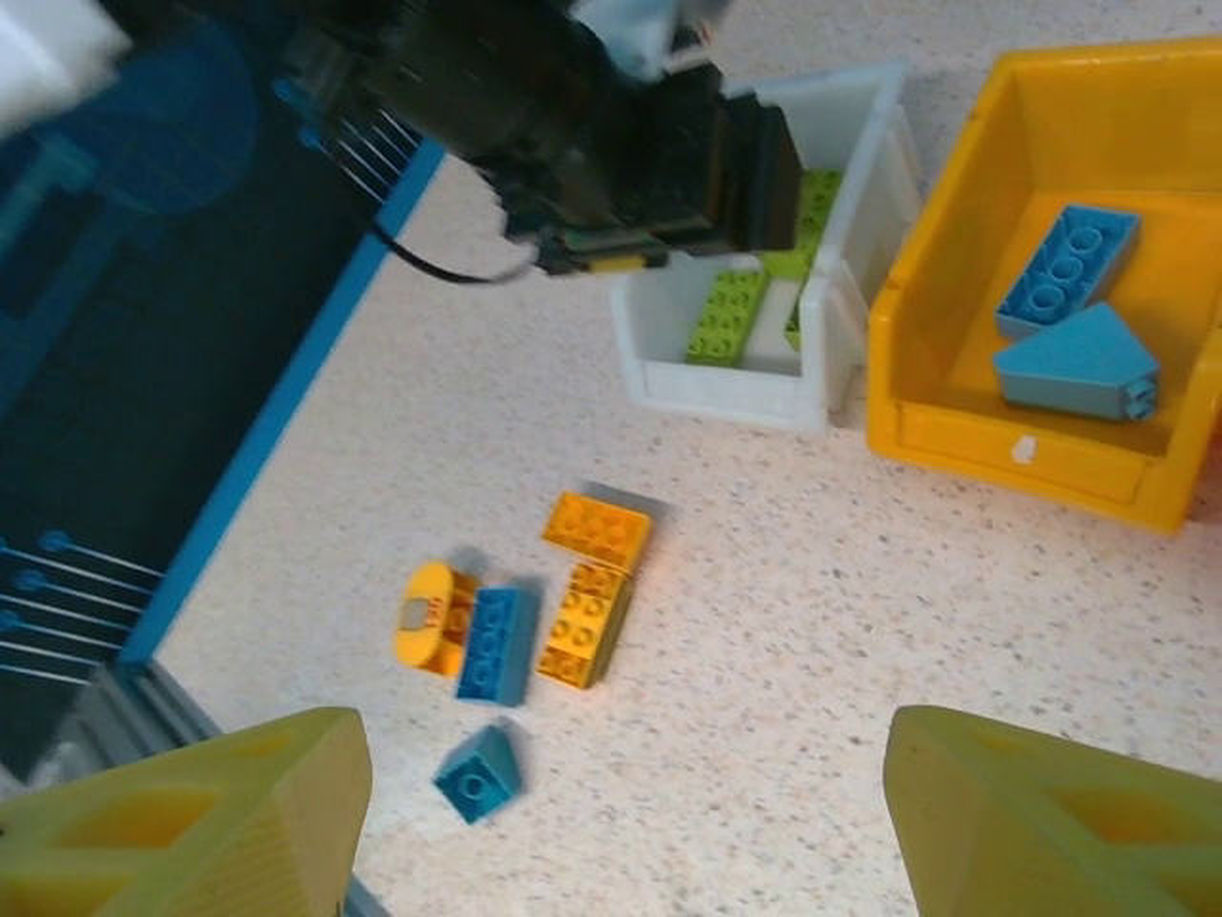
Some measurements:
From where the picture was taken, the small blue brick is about 38.0 cm away.
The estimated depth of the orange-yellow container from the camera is 28.8 cm.
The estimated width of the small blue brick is 4.0 cm.
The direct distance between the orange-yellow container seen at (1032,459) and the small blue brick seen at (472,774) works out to 29.9 cm.
